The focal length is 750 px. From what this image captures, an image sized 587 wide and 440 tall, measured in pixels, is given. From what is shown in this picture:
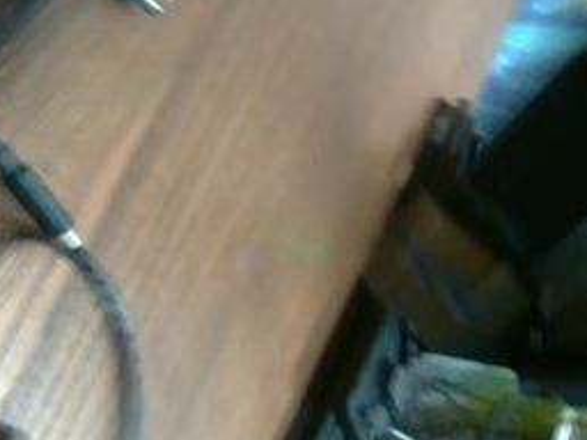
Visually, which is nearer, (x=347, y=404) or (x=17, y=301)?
(x=17, y=301)

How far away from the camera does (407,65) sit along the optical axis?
0.490 metres

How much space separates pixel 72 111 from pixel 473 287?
0.834 ft

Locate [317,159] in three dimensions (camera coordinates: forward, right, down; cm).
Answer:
(39.4, 1.0, -3.0)

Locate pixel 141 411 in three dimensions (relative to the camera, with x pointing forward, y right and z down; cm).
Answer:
(28.0, -5.9, 7.4)

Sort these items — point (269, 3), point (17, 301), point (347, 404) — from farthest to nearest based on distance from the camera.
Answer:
point (347, 404) > point (269, 3) > point (17, 301)

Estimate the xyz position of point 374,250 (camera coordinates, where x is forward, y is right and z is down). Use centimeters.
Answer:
(46.9, 4.7, 2.0)

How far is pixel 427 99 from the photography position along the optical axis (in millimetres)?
527

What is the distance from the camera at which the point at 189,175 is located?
0.294m

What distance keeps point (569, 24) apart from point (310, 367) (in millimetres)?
702

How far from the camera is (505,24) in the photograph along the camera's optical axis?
67.4cm

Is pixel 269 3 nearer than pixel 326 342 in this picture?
Yes

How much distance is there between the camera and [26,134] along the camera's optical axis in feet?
0.712

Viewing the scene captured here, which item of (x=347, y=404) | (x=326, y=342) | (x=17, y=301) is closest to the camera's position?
(x=17, y=301)

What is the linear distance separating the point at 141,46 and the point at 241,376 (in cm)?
16.2

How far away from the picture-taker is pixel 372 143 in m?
0.456

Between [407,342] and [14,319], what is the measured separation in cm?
27.7

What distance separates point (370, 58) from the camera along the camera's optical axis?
1.440 ft

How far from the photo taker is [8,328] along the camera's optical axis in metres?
0.217

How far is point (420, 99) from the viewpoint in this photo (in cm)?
51.8

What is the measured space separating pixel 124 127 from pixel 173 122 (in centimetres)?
2.8

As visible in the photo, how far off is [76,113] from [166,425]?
13.5 centimetres
